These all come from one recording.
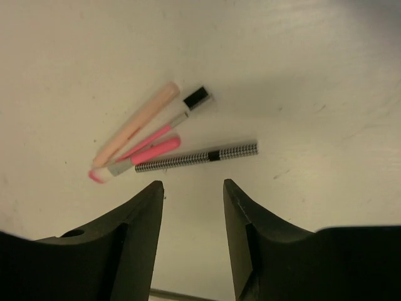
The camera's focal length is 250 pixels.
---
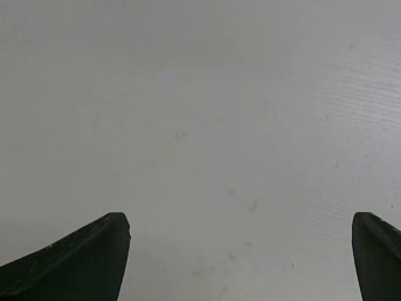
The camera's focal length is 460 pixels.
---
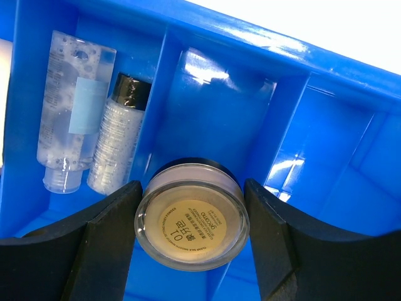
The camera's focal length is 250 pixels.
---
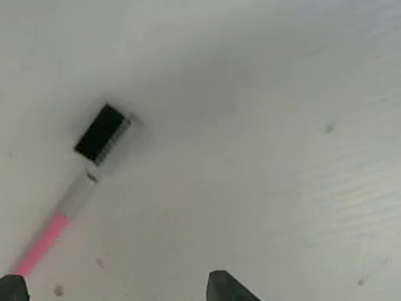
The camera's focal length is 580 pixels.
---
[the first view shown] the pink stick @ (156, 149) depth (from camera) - 245 millimeters
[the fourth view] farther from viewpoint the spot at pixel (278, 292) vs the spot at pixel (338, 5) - the spot at pixel (278, 292)
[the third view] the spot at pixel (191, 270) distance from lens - 127 millimeters
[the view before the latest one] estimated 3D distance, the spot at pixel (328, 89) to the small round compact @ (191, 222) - 124 millimeters
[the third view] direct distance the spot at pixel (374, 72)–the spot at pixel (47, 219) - 259 millimeters
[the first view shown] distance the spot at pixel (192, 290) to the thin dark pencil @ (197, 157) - 188 millimeters
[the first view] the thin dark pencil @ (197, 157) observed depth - 238 millimeters
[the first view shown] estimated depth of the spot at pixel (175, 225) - 283 millimeters
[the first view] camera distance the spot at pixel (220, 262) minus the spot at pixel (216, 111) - 65 millimeters
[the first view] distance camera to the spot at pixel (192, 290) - 315 millimeters
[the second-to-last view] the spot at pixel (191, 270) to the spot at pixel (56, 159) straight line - 124 millimeters
